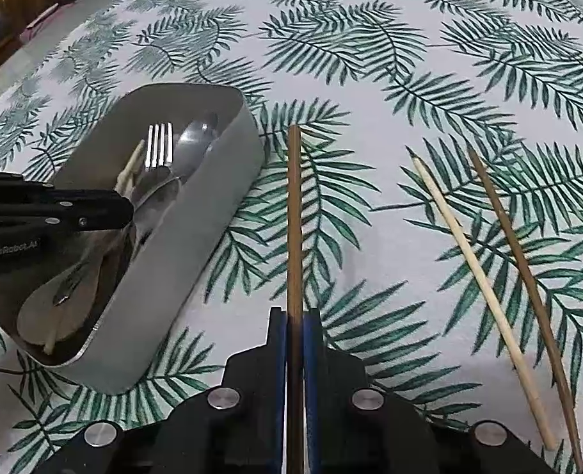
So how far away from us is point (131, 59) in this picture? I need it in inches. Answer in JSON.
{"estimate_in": 17.8}
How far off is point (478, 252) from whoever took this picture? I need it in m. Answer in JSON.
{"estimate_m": 0.207}
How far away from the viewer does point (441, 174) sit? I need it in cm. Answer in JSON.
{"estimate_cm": 24.3}
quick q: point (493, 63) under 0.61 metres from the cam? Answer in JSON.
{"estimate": true}
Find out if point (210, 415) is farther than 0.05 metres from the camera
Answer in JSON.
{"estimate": true}
